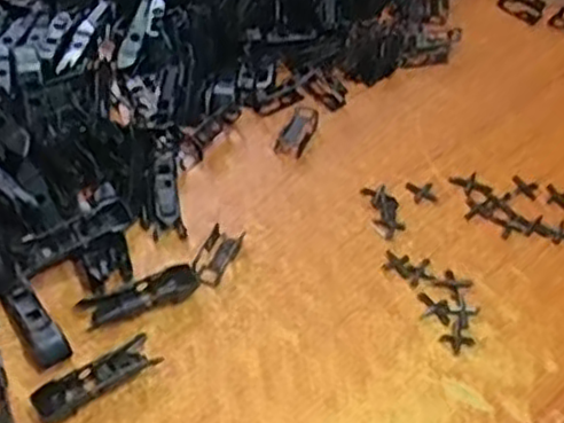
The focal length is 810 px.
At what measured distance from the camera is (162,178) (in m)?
0.519

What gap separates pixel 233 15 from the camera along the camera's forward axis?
23.39 inches

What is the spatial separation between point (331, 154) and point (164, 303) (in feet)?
0.550

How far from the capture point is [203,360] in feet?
1.448

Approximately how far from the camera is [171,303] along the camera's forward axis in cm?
46.5

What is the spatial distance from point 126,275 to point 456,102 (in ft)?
0.928

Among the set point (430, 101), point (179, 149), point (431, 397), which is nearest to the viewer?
point (431, 397)

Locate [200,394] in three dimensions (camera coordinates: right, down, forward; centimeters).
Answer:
(-4.4, 9.8, 42.7)

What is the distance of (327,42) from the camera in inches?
24.21

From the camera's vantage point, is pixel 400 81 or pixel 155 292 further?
pixel 400 81

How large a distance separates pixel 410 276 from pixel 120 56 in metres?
0.269

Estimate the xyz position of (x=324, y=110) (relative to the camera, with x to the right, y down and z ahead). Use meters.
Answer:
(0.031, -0.073, 0.582)

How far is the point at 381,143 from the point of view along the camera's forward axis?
0.567 m

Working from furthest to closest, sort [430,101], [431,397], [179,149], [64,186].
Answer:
[430,101], [179,149], [64,186], [431,397]

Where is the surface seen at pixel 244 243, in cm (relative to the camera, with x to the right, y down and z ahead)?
(-2.3, 2.0, 49.9)

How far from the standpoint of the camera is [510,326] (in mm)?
470

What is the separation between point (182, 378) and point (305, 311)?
0.270 ft

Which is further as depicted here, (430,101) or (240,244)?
(430,101)

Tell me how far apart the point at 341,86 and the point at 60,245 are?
24.5 centimetres

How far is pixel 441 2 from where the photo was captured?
0.690m

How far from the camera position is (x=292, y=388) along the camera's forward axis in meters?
0.434

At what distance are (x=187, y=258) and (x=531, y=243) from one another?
0.710ft

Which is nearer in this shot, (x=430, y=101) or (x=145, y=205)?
(x=145, y=205)
